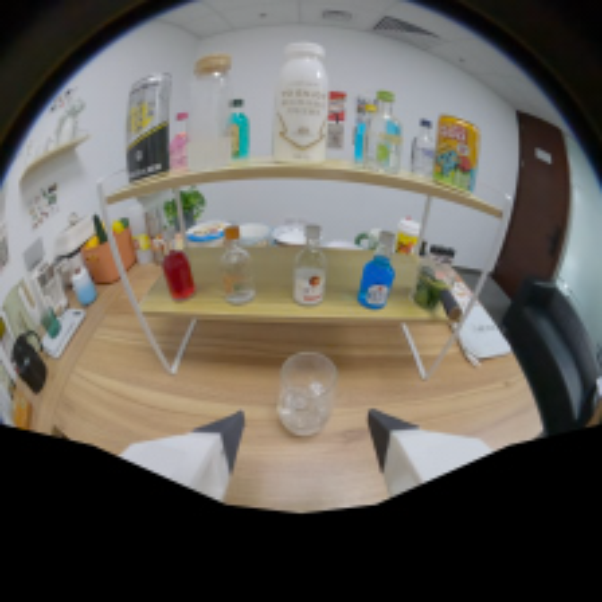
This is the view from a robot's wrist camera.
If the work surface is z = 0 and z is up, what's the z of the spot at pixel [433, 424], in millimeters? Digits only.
0
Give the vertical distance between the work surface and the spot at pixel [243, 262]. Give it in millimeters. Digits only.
218
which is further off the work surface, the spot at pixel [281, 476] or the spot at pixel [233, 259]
spot at pixel [233, 259]
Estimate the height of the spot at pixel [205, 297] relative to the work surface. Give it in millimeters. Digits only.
159
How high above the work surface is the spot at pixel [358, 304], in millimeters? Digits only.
159
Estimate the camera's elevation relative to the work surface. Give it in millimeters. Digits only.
344
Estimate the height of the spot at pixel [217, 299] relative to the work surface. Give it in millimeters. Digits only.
159
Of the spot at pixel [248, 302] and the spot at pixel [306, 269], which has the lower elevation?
spot at pixel [248, 302]
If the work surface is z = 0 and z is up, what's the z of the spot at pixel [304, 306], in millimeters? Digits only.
160
